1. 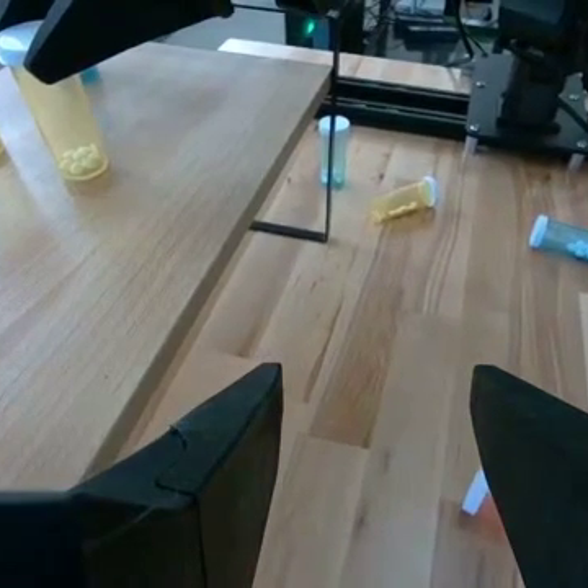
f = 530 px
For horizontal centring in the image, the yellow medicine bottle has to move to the right.
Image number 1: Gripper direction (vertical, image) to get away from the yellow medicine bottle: down.
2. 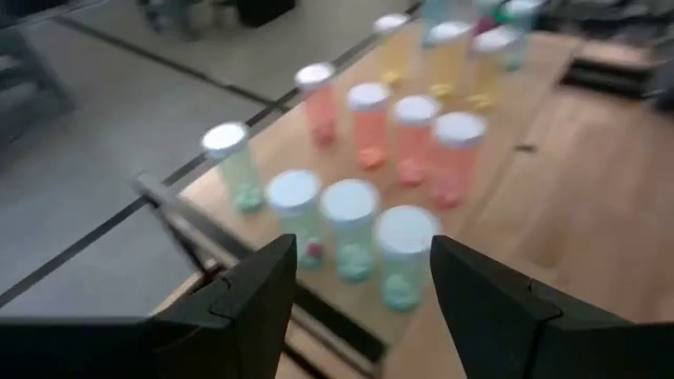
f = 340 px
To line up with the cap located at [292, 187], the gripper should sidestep left.
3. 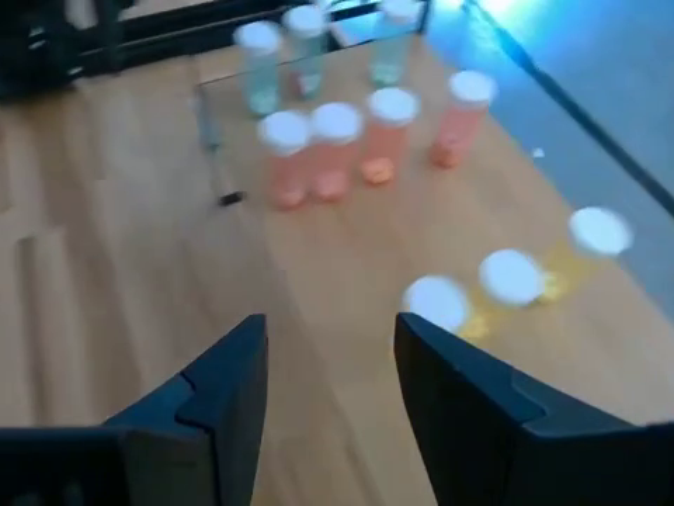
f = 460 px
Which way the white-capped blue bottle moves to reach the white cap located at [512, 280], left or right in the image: right.
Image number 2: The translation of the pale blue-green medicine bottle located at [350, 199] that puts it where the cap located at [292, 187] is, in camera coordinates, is 3 centimeters to the left, 1 centimeter up and 1 centimeter forward.
